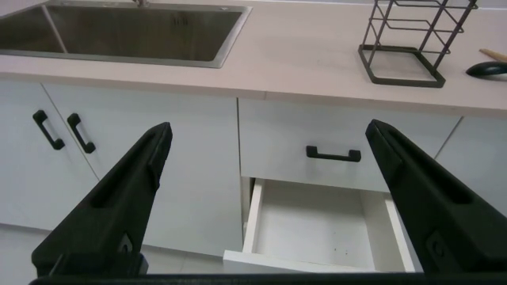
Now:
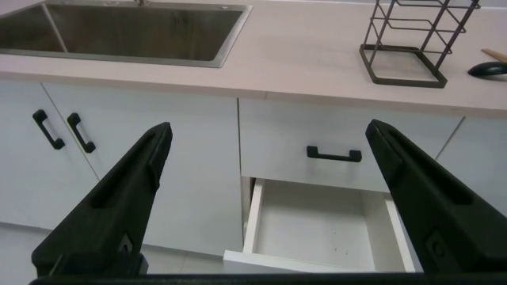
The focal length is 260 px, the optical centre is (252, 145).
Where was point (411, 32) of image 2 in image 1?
[410, 33]
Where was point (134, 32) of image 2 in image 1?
[133, 32]
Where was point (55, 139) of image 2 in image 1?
[54, 140]
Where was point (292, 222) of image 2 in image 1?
[292, 222]
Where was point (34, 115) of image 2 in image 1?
[34, 116]
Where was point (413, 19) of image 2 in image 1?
[412, 19]
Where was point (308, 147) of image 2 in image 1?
[307, 147]
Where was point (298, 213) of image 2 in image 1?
[297, 213]
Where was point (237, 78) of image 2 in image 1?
[236, 78]
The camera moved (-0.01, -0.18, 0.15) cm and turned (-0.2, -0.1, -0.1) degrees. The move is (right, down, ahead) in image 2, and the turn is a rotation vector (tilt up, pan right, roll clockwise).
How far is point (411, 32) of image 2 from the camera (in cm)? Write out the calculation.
Same point in image 1: (410, 33)
Lens distortion: small
With the camera's turn undone = (410, 33) rotated by (0.2, 0.1, 0.1) degrees = (411, 32)
Shift in x = 411 - 411 = 0 px, too small to triangulate
Depth by eye ≈ 65.5 cm
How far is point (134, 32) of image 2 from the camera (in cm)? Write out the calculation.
Same point in image 1: (133, 32)
Lens distortion: small
With the camera's turn undone = (133, 32) rotated by (0.2, 0.1, 0.1) degrees = (134, 31)
Shift in y = 31 - 32 = -1 px, too small to triangulate
Depth by eye ≈ 84.6 cm
